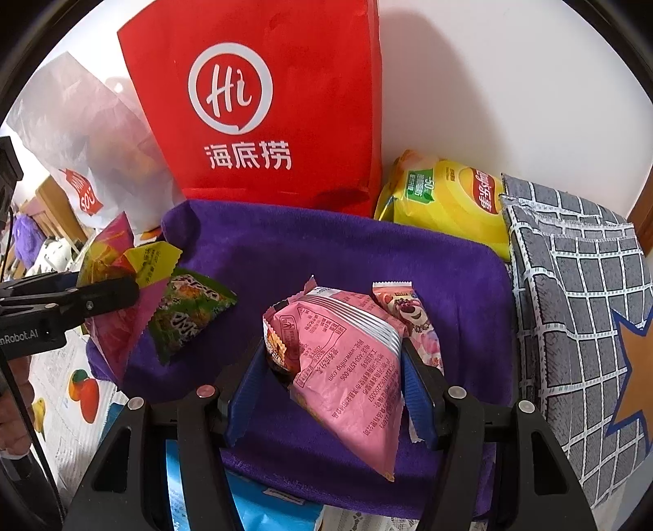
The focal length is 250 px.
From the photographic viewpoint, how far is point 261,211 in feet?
0.76

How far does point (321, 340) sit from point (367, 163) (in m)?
0.14

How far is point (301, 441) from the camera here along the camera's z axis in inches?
5.58

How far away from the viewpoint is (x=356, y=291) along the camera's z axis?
0.20 m

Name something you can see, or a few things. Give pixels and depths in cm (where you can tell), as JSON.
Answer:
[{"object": "green packet", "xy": [192, 314], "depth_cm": 17.0}, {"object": "pink snack packet", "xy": [347, 363], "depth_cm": 9.1}, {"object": "yellow chip bag", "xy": [445, 200], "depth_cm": 20.7}, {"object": "grey checked cloth", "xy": [580, 294]}]

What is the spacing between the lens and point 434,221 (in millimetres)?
206

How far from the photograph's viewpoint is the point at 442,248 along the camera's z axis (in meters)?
0.20

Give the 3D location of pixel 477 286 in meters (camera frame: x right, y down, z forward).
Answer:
(0.116, 0.007, 0.175)

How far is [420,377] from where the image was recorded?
0.271 feet

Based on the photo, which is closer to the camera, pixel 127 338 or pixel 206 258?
pixel 127 338

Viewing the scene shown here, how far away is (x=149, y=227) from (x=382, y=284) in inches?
12.41

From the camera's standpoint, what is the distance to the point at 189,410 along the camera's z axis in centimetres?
6.2

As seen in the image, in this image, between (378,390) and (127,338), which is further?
(127,338)

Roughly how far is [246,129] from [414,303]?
191 millimetres

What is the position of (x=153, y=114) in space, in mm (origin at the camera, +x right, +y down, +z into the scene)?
(-175, -162, 163)

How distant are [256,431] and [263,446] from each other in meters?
0.01

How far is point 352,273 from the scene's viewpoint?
213 mm

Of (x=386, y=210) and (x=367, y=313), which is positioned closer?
(x=367, y=313)
